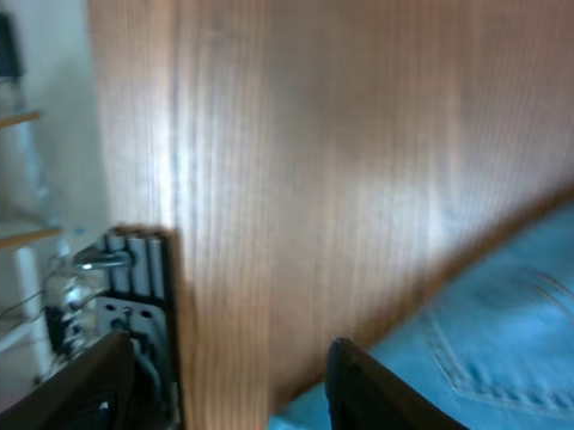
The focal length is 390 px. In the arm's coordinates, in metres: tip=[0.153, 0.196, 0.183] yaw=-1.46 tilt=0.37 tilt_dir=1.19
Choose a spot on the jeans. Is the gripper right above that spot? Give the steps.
Jeans: at (502, 350)
Spot straight below the gripper: (320, 190)
Gap right in the picture ≈ 0.118 m
Gap up in the picture ≈ -0.082 m
Picture right, in the arm's axes = (cos(yaw), sin(yaw)) = (cos(-1.46), sin(-1.46)) = (0.111, -0.994)
Picture up, in the arm's axes = (-sin(yaw), cos(yaw)) = (0.994, 0.111)
Move = gap right × picture right + gap up × picture up = 0.118 × (0.111, -0.994) + (-0.082) × (0.994, 0.111) = (-0.068, -0.126) m
New position = tip + move = (0.153, 0.196) + (-0.068, -0.126) = (0.085, 0.070) m
Distance to move = √((-0.068)² + (-0.126)²) = 0.143 m
Lined up (within 0.02 m)? 0.143 ≥ 0.02, so no
